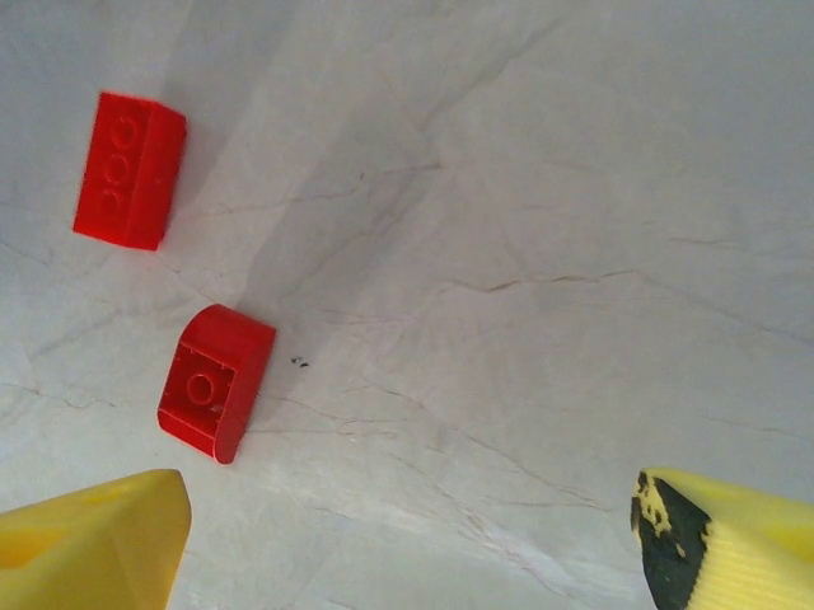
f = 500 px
Query: Using top-left origin pixel coordinates, which of the short red brick at (218, 383) or the long red brick at (129, 169) has the minimum vertical coordinate?
Result: The long red brick
Query: If a printed copy of the photo were rotated by 180 degrees once, where would the long red brick at (129, 169) be, right or left?
Result: Right
Query: Moving the long red brick at (129, 169) which way, right or left, would make it more off-centre in the picture?
Result: Left
